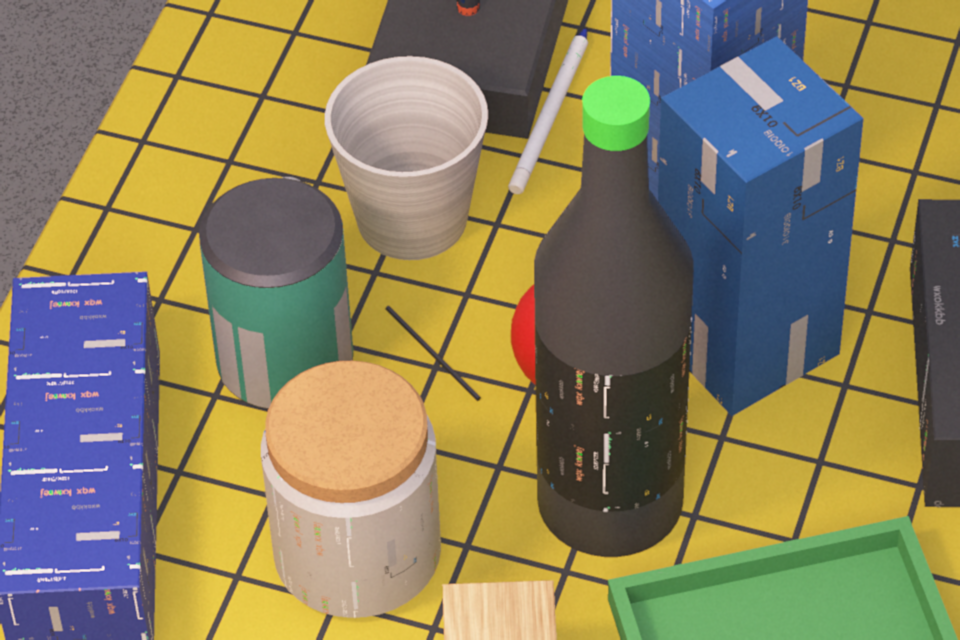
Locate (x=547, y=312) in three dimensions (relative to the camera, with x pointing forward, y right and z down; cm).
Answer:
(154.3, 3.2, -0.4)

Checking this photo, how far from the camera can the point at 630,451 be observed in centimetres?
160.1

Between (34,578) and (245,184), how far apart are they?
0.242 meters

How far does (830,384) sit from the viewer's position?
1737 mm

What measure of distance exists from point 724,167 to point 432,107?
0.834ft

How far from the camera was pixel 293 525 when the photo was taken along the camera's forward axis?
5.240 feet

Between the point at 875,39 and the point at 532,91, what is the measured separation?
8.33 inches

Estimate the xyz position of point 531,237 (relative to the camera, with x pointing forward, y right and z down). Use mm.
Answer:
(1807, 29, -46)

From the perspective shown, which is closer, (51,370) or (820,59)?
(51,370)

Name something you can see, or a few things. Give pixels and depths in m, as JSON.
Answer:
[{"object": "bottle", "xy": [612, 343], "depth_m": 1.534}, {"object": "can", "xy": [274, 285], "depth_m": 1.650}]

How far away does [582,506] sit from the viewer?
164.0 centimetres

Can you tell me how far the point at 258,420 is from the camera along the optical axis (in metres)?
1.730

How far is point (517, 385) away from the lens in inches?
68.55

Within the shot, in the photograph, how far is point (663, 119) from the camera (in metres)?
1.626

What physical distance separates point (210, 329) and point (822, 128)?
1.216 ft

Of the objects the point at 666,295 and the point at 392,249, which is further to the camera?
the point at 392,249

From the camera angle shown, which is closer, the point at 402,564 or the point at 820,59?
the point at 402,564

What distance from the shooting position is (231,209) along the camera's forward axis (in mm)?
1678
